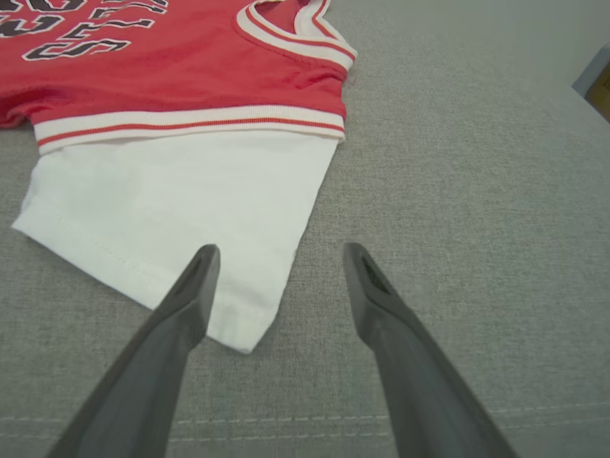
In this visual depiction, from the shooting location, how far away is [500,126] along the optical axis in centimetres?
21.5

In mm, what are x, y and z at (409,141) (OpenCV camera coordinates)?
(61, -51, 190)

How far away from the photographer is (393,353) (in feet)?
0.244

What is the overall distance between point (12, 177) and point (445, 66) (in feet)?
0.965

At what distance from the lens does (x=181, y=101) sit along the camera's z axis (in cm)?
16.0

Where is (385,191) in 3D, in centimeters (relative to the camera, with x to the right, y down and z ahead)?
(4.1, -2.0, 16.7)

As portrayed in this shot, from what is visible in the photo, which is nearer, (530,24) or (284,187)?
(284,187)

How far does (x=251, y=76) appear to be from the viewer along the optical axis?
18.7 centimetres

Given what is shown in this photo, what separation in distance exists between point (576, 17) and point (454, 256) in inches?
37.07

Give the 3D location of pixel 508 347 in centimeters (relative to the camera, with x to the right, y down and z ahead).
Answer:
(8.6, 5.0, 14.1)

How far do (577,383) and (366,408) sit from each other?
9.2cm

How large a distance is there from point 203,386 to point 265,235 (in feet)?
0.217

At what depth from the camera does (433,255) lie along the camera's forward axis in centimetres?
15.4

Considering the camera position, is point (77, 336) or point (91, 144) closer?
point (77, 336)

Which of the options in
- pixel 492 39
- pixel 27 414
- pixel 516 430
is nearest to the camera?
pixel 27 414

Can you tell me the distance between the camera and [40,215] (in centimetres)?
11.8

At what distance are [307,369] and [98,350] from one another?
82 mm

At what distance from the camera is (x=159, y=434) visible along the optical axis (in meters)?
0.062

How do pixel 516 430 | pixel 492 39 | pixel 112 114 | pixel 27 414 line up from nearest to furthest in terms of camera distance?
pixel 27 414, pixel 516 430, pixel 112 114, pixel 492 39

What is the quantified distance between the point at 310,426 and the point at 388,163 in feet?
0.436

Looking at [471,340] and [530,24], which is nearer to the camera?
[471,340]

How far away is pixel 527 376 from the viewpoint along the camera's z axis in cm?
13.7

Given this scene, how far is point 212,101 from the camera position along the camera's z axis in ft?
0.544
